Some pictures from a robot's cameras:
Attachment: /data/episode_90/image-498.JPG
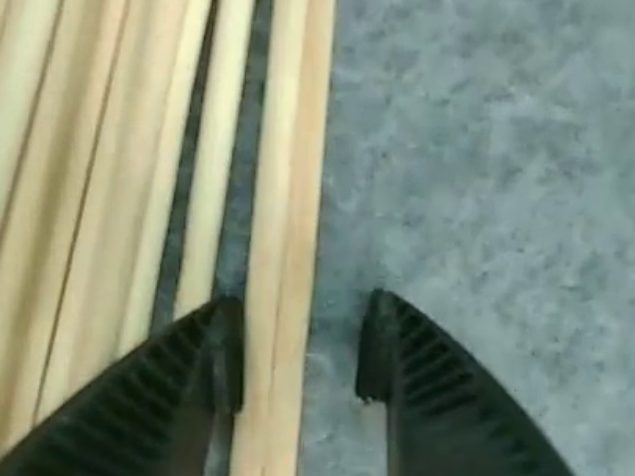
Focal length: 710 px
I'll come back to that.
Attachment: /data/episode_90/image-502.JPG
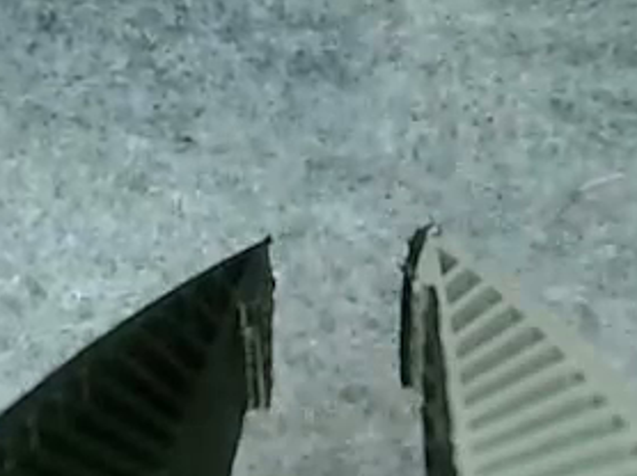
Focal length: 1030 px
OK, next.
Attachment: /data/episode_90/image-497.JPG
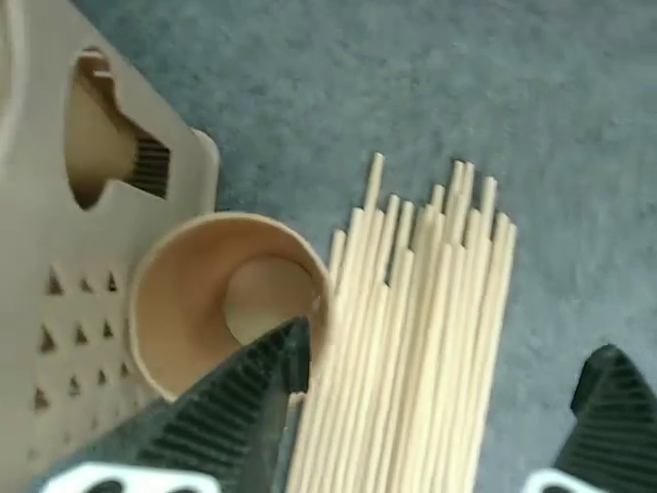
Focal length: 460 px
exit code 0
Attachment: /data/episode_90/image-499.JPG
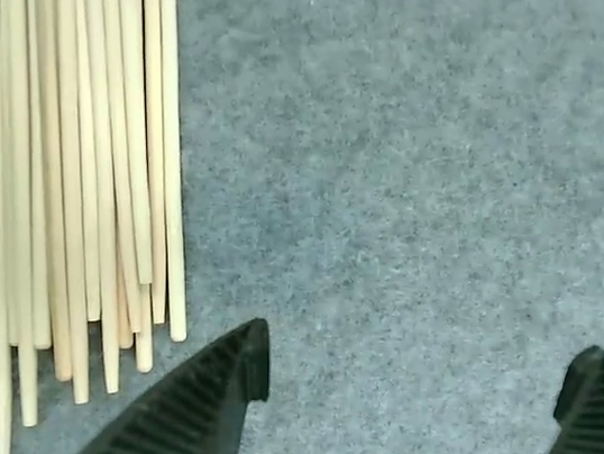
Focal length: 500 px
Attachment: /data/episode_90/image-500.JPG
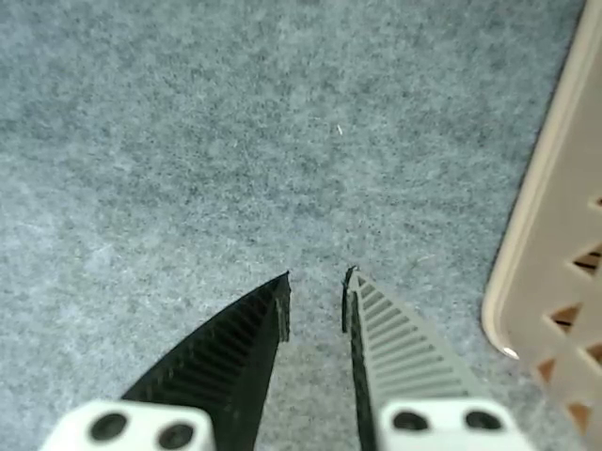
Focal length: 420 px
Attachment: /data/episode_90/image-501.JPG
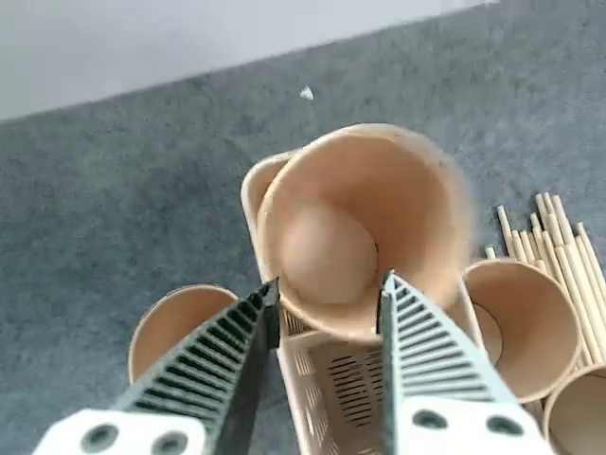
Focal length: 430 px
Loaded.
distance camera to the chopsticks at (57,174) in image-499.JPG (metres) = 0.176
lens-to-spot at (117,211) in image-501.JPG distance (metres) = 0.349
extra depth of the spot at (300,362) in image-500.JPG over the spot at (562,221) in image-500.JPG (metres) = 0.037
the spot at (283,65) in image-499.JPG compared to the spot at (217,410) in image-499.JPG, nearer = spot at (217,410) in image-499.JPG
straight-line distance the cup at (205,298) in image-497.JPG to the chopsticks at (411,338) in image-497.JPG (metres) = 0.106
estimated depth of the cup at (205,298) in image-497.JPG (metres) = 0.225
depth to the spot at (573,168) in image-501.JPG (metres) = 0.324
